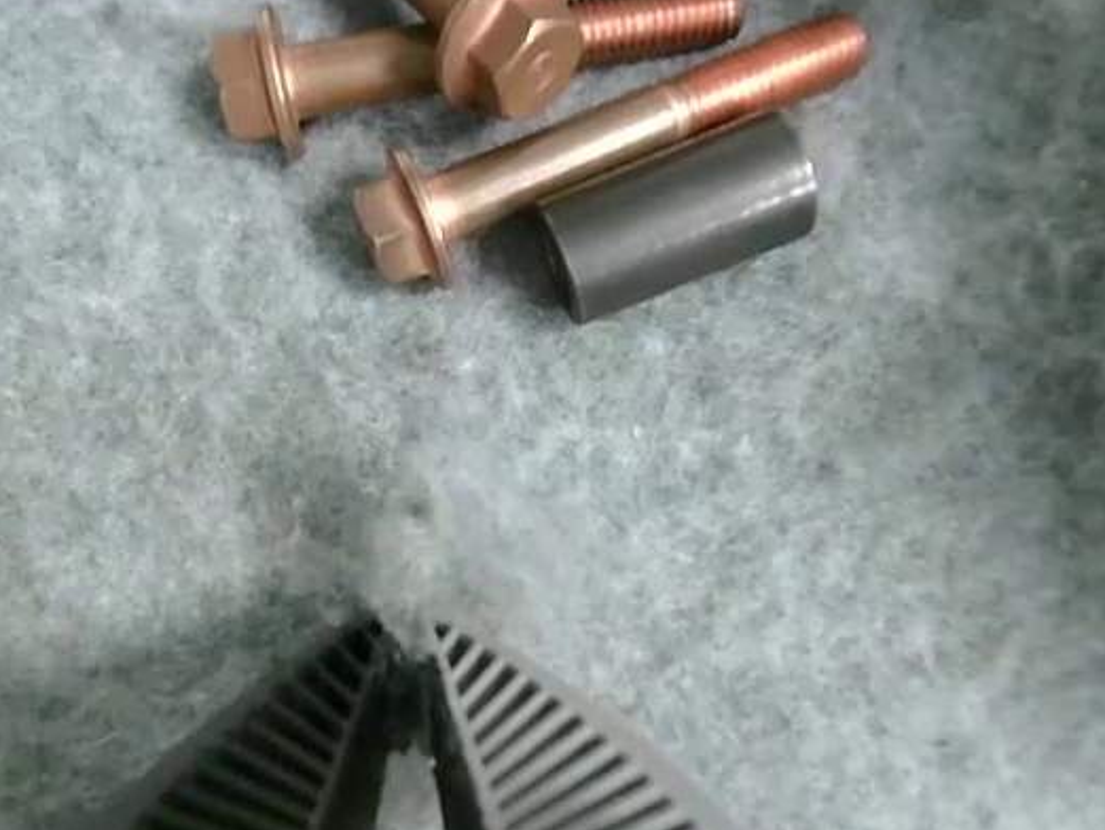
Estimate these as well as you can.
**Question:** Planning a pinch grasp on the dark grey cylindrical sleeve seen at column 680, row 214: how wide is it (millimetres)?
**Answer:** That'd be about 17 millimetres.

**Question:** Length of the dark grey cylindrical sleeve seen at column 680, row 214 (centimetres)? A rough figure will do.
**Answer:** Probably 4 centimetres.

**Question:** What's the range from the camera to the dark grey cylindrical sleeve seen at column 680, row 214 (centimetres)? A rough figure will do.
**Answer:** Roughly 13 centimetres.

